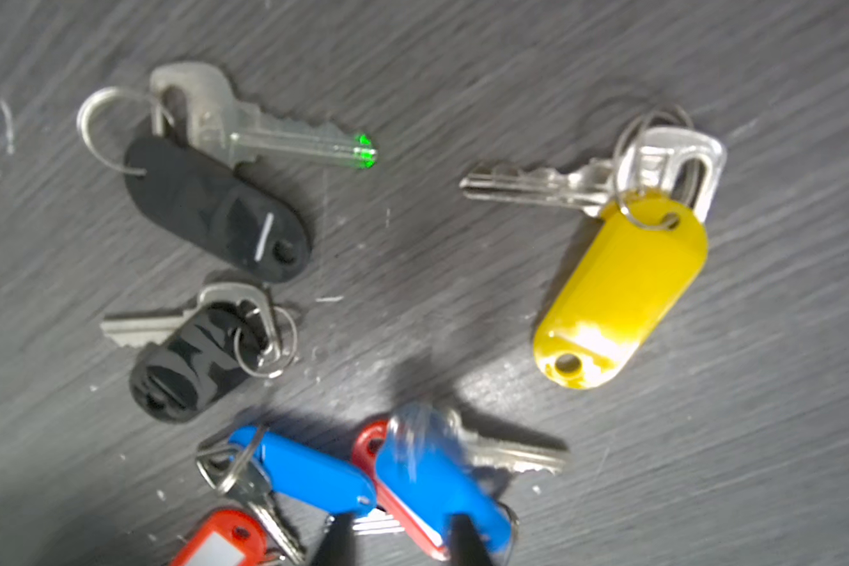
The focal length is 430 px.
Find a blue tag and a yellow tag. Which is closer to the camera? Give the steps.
Blue tag: at (311, 478), depth ≈ 13.1 cm
Yellow tag: at (638, 267), depth ≈ 9.6 cm
Depths: 9.6 < 13.1
Answer: yellow tag
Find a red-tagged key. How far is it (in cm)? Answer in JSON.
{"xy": [221, 554], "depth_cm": 15.2}
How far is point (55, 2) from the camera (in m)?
0.10
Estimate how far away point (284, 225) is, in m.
0.11
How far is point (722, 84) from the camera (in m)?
0.09
